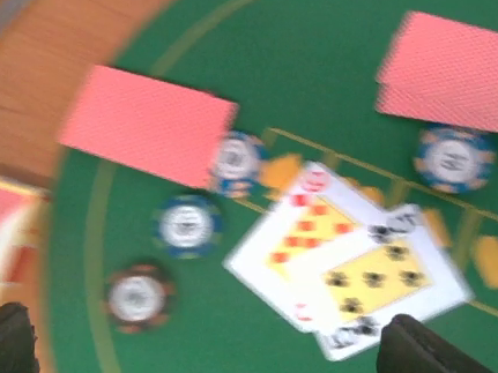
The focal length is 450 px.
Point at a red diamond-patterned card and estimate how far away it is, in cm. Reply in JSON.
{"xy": [455, 73], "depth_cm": 29.5}
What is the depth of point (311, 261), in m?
0.275
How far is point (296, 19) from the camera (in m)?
0.327
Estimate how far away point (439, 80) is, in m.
0.296
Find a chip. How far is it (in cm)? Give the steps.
Pixel: (455, 156)
Endpoints: (419, 150), (490, 169)
Apparent size = sqrt((490 - 419)^2 + (169 - 150)^2) = 73 px
Physical size: about 4.6 cm
Distance = focal length * physical size / apparent size = 450 * 4.6 / 73 = 28.4 cm
